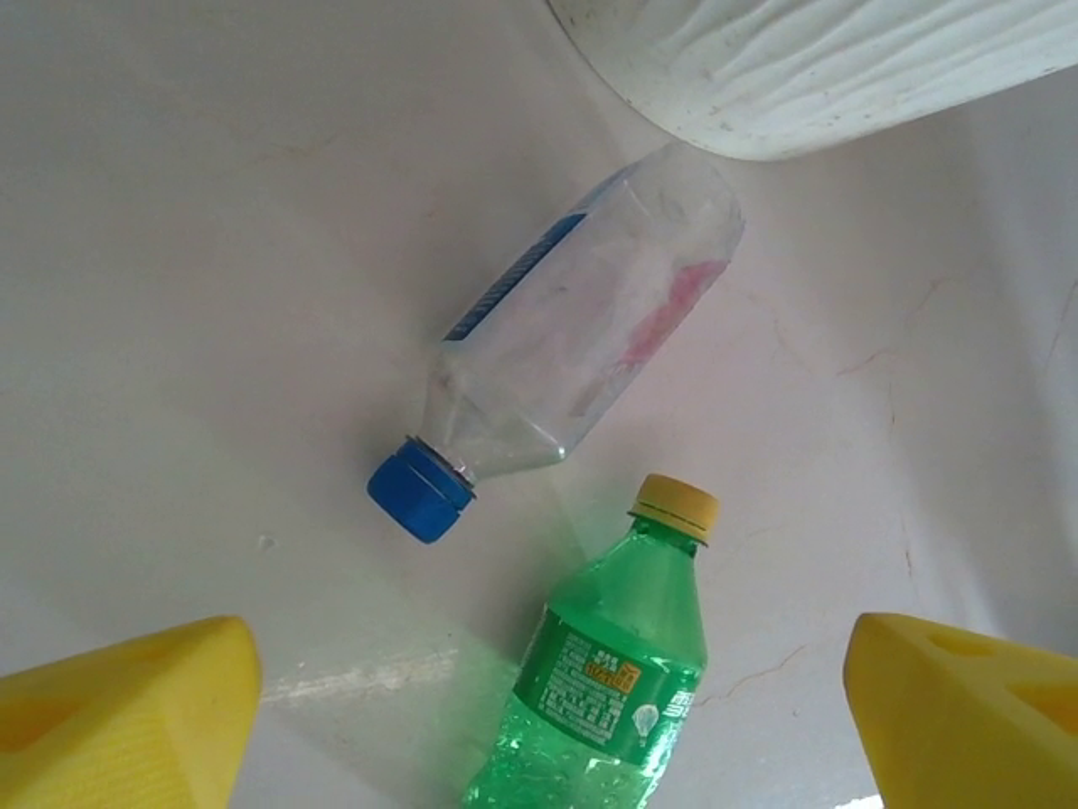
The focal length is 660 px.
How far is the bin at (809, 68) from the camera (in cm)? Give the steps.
Physical span ≈ 14.5 cm
Edge pixels: (602, 80), (1031, 80)
Span in pixels = 1031 − 602 = 429 px
Distance = focal length × physical span / span in pixels = 660 × 14.5 / 429 = 22.3 cm
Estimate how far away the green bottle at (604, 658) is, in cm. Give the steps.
Physical span ≈ 5.7 cm
Edge pixels: (539, 630), (693, 697)
Span in pixels = √((693 − 539)² + (697 − 630)²) = 168 px
Distance = focal length × physical span / span in pixels = 660 × 5.7 / 168 = 22.4 cm
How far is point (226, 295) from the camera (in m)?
0.220
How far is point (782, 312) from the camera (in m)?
0.308
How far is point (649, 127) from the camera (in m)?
0.279
